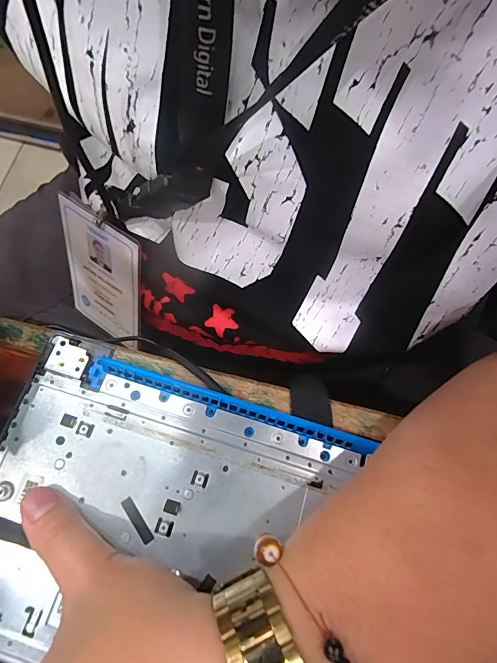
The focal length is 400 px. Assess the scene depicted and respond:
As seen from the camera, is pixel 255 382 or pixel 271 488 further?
pixel 255 382

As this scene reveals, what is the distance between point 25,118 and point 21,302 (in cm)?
102.2

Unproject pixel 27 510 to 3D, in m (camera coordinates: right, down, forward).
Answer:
(-0.111, 0.090, 0.200)

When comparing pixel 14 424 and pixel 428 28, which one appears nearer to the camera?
pixel 428 28

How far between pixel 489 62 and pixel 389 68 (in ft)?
0.127

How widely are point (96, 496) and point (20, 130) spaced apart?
1.326m

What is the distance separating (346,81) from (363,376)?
30.7 cm

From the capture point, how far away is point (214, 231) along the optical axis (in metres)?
0.278

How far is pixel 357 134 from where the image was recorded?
18.8cm

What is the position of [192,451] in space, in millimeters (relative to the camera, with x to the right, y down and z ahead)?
(-32, 68, 224)

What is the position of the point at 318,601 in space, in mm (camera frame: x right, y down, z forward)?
(22, 85, 125)

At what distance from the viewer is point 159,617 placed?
0.136 meters

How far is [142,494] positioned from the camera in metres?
0.214

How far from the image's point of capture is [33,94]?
1.121 meters

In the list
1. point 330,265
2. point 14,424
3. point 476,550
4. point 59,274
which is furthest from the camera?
point 59,274

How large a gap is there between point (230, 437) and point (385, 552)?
111 millimetres

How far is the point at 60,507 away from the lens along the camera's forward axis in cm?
19.8

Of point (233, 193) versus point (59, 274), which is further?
point (59, 274)

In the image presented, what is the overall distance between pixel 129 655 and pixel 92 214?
0.289 meters

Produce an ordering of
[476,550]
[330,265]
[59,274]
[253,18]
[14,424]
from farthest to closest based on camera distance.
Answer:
[59,274]
[330,265]
[14,424]
[253,18]
[476,550]

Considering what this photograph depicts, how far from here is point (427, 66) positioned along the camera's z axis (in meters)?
0.157

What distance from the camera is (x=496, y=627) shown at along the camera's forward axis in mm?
131

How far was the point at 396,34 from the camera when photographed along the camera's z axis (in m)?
0.161
